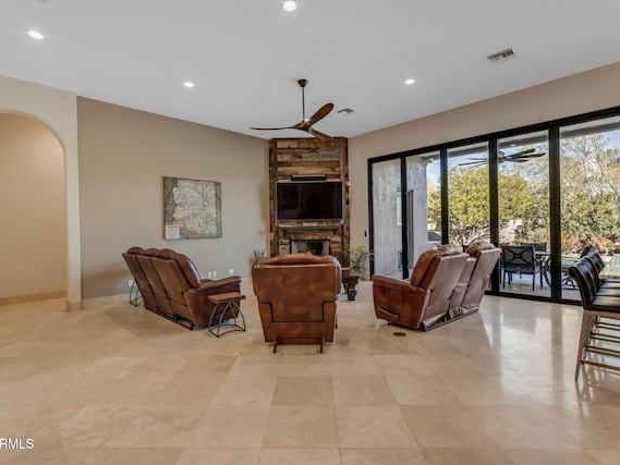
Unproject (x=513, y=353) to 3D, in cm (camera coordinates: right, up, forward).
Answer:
(202, -120, 313)

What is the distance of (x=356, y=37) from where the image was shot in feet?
11.9

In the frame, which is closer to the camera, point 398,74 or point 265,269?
point 265,269

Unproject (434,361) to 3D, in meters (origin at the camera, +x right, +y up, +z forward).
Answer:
(1.18, -1.23, 2.98)

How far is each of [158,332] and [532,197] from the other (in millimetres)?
6110

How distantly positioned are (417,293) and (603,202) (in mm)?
3437

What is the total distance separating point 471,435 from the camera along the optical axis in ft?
6.28

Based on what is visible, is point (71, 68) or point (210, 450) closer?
point (210, 450)

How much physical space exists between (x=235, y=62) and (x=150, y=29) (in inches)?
41.4

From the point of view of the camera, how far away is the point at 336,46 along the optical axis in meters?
3.78

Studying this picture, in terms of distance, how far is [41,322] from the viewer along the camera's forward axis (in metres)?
4.25

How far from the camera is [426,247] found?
22.8 ft

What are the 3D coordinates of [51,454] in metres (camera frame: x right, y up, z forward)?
(-1.48, -1.27, 1.75)

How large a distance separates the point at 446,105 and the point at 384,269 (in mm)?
3734

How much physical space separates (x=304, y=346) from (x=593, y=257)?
3078 millimetres

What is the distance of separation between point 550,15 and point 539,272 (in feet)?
12.5

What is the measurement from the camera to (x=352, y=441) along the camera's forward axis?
1.85 meters

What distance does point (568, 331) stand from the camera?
147 inches

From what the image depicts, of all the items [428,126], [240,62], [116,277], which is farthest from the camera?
[428,126]

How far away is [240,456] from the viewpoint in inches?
68.1

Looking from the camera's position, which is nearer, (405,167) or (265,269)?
(265,269)

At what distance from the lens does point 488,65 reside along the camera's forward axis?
437 centimetres

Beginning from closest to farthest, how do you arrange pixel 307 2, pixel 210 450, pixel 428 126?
1. pixel 210 450
2. pixel 307 2
3. pixel 428 126
